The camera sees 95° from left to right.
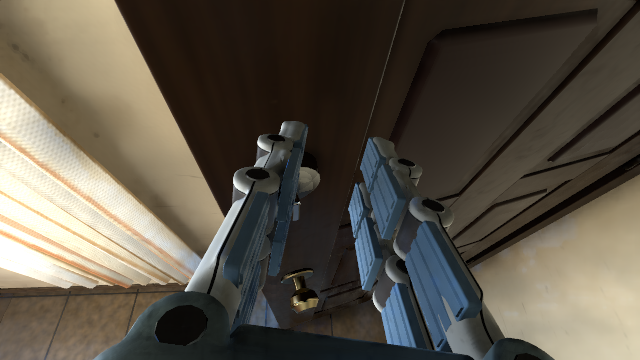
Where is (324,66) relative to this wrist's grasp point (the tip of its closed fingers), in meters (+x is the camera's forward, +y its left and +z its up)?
(0.032, 0.002, 0.073)

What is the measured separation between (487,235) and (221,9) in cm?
98.7

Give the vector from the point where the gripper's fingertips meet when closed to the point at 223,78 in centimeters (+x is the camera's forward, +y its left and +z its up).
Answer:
(1.7, 5.9, 6.1)

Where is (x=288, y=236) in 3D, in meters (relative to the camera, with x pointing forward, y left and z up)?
(0.397, 0.042, -0.076)

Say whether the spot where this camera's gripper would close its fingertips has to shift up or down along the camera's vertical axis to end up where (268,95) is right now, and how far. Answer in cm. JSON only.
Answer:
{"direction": "up", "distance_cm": 5.7}

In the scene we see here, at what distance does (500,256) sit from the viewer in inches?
44.39

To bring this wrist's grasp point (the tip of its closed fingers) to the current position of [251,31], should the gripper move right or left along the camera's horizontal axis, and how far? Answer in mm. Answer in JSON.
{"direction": "left", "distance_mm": 40}

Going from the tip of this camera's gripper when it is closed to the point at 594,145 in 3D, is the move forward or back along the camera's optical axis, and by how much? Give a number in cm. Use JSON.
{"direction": "forward", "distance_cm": 32.2}

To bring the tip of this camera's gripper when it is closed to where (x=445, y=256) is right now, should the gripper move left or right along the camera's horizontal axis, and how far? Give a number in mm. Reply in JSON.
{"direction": "right", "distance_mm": 28}

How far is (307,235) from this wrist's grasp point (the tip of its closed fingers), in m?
0.278

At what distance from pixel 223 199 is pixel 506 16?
26.0cm

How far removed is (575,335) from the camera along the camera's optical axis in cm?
82.5

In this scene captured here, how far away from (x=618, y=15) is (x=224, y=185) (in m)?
0.348

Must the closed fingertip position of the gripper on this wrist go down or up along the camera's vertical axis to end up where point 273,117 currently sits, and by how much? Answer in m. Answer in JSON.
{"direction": "up", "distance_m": 0.047}

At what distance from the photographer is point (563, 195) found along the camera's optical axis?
73.9 cm

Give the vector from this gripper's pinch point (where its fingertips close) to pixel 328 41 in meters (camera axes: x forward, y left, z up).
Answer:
(0.018, 0.000, 0.082)

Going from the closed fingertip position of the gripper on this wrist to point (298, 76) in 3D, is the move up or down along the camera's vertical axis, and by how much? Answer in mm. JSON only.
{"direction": "up", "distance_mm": 67}

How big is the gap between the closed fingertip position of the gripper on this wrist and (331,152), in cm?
11.6

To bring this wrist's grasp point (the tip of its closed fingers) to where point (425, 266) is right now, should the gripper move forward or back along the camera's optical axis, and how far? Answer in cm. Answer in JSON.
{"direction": "back", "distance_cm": 6.3}

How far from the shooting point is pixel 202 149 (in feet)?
0.683
